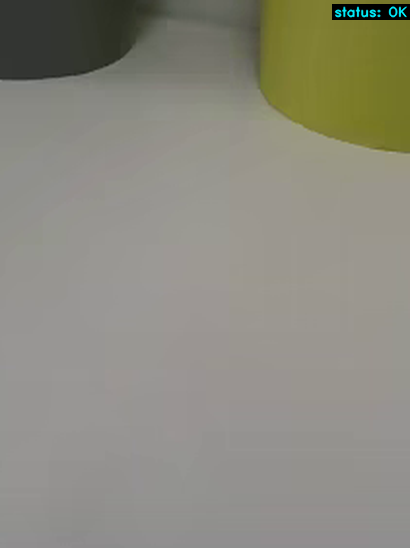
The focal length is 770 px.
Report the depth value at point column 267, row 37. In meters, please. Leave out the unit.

0.442

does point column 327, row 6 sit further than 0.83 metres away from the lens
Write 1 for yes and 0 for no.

0

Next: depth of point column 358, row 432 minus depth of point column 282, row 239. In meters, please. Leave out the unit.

-0.087

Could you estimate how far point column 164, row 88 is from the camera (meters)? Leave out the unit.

0.459

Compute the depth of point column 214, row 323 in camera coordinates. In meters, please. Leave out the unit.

0.281

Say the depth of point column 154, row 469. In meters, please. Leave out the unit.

0.225

